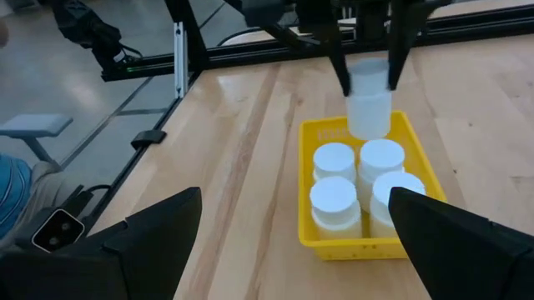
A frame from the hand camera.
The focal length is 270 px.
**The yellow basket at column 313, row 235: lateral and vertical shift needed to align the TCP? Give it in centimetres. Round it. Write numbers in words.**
Right by three centimetres, down by eight centimetres.

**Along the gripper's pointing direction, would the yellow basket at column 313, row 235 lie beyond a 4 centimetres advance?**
Yes.

